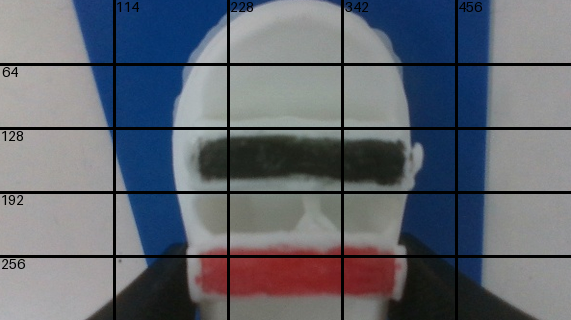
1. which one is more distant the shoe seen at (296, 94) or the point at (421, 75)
I think the point at (421, 75).
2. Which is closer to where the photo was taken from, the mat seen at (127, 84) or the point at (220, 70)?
The point at (220, 70), it seems.
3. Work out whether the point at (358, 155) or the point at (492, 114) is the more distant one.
It would be the point at (492, 114).
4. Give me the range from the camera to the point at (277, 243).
Roughly 3.4 in from the viewpoint.
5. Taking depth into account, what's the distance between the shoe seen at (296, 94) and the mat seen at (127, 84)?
roughly 1.9 in
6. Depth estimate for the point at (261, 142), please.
Estimated at 3.4 in.
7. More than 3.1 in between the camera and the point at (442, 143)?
yes
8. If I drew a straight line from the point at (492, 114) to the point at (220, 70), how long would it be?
Best guess: 3.0 in.
